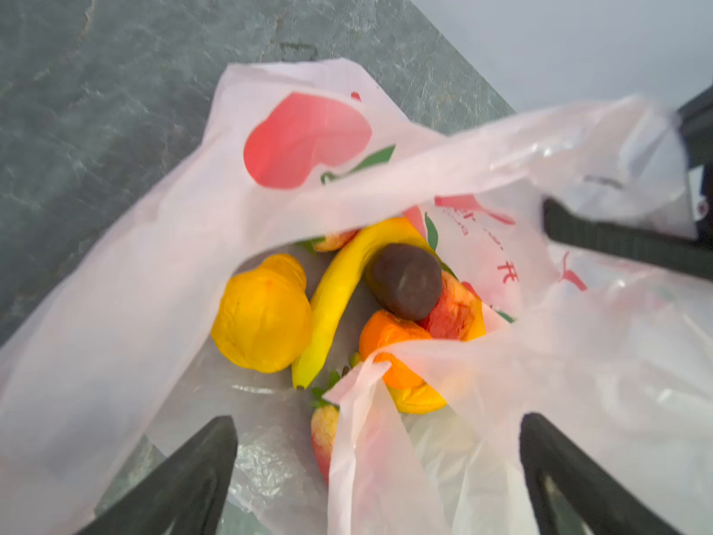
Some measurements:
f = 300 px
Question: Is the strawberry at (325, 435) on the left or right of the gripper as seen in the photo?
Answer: For the strawberry at (325, 435), it's left.

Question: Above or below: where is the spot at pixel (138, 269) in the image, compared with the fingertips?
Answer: The spot at pixel (138, 269) appears above the fingertips in the image.

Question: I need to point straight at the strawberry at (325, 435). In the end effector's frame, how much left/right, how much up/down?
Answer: It's 2.9 centimeters left and 9.5 centimeters down.

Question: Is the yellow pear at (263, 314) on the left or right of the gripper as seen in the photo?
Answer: For the yellow pear at (263, 314), it's left.

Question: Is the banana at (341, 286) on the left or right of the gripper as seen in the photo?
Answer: For the banana at (341, 286), it's left.

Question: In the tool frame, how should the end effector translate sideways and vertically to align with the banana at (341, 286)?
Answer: You'd move 2.1 centimeters left and 2.7 centimeters down.

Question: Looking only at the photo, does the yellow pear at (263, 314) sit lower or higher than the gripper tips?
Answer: The yellow pear at (263, 314) is higher in the photo.

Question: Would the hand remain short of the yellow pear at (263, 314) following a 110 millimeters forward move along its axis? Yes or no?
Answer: No

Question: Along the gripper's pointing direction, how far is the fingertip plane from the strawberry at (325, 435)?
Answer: Still 6.6 centimeters.

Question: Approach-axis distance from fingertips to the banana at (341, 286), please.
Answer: Around 13.0 centimeters forward.

